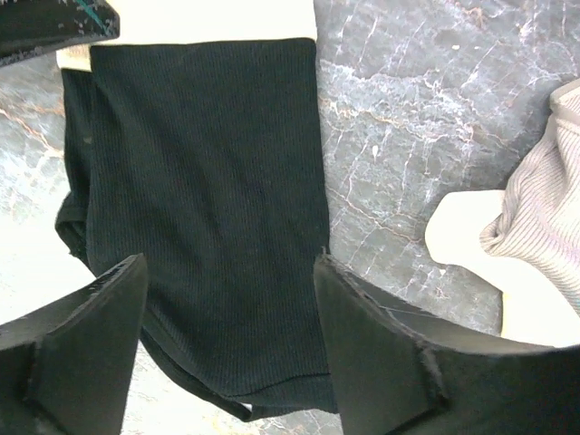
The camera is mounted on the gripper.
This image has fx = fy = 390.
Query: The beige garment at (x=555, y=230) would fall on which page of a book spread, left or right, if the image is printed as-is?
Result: Right.
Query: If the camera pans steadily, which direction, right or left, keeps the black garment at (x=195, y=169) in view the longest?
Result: Left.
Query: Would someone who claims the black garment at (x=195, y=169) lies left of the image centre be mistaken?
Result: No.
